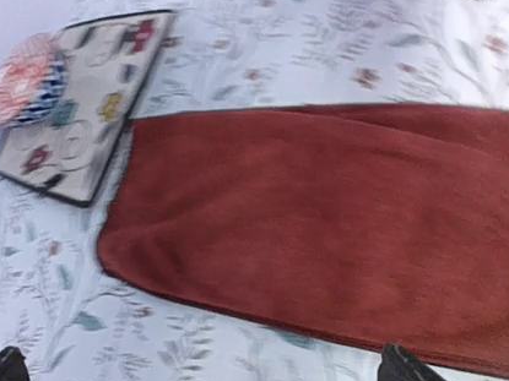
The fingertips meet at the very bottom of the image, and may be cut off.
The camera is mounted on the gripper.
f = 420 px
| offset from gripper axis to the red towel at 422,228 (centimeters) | right by 11.8 and down by 3.1 |
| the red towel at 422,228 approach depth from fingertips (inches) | 4.2 |
